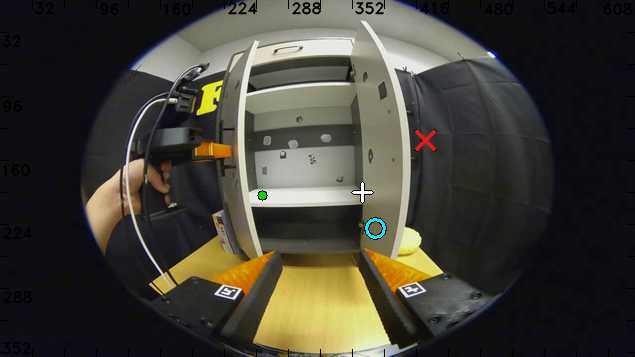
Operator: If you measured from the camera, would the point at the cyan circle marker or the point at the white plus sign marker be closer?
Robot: The point at the cyan circle marker.
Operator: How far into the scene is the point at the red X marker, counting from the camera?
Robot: 37.0in.
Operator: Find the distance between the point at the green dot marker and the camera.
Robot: 25.2in.
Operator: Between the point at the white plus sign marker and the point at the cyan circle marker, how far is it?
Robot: 10.0in.
